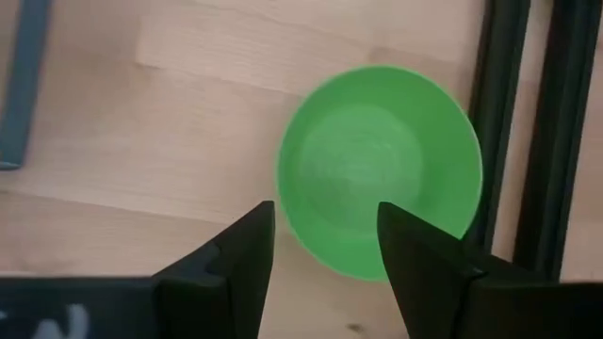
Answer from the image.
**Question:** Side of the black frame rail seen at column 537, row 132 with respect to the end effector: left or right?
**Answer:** My answer: right.

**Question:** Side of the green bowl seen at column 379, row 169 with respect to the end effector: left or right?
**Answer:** My answer: right.

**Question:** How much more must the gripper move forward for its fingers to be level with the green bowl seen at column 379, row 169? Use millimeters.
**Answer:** 103 millimeters in the pointing direction.

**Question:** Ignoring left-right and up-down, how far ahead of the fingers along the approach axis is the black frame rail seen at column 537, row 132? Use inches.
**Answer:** 5.1 inches.

